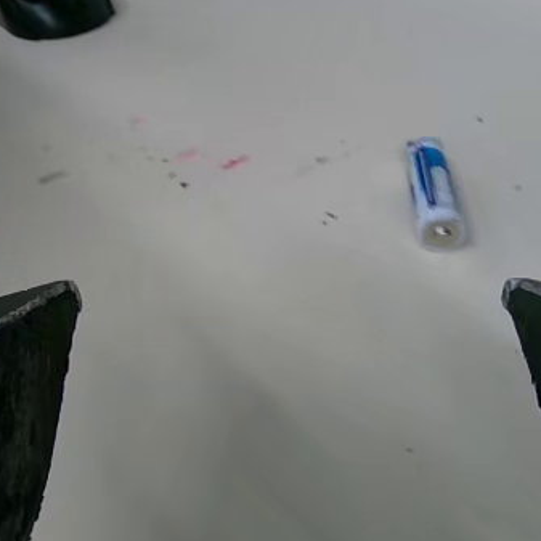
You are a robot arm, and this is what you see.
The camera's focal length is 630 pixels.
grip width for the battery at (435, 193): 1.2 centimeters
